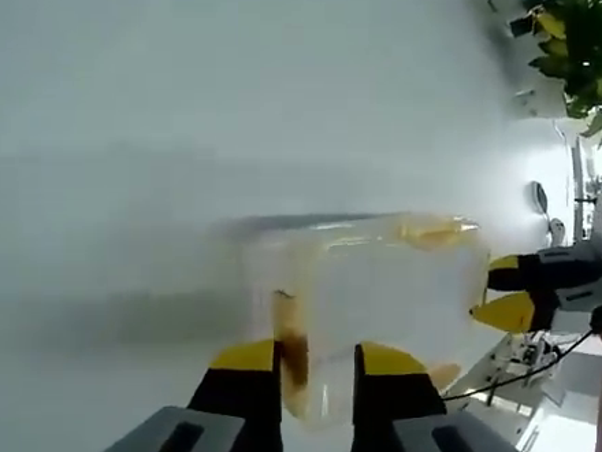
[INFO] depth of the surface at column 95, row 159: 12 centimetres
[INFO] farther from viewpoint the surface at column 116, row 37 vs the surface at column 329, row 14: the surface at column 329, row 14
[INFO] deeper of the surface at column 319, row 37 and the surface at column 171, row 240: the surface at column 319, row 37
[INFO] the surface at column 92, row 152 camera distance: 12 centimetres
